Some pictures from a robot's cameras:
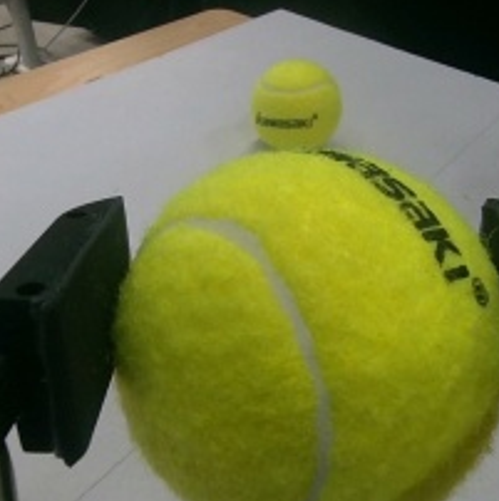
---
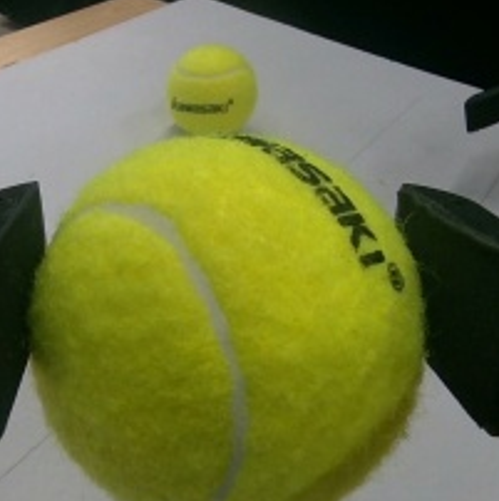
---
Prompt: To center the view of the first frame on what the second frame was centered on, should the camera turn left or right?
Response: Right.

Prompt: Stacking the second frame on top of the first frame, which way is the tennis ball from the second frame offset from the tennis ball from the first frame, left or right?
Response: Left.

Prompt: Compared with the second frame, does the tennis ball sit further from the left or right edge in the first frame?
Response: Left.

